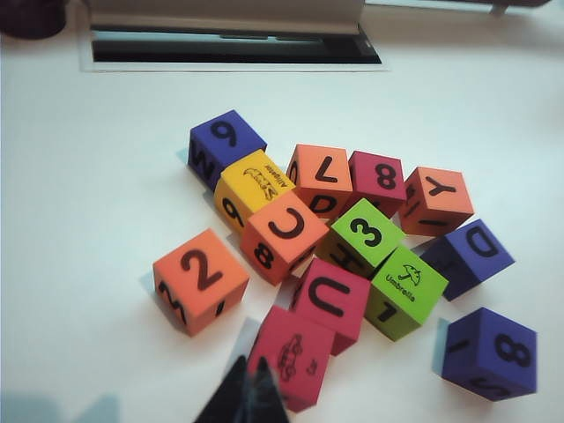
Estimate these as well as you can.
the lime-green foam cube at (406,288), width Approximately 5.1 centimetres.
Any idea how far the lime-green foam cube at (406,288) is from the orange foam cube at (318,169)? Approximately 13.0 centimetres.
